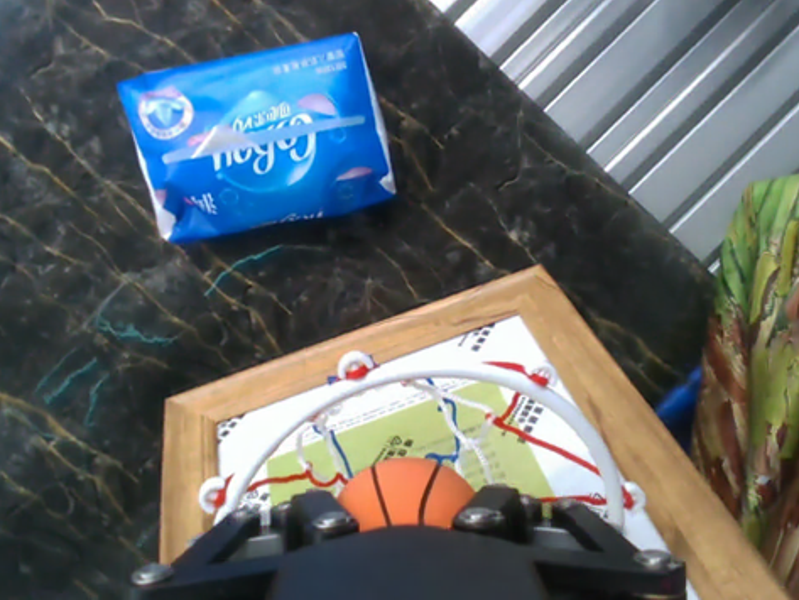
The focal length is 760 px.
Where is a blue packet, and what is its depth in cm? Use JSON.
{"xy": [257, 125], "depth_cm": 42.9}
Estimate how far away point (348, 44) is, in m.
0.440
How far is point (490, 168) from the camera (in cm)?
49.8
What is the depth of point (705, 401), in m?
0.516
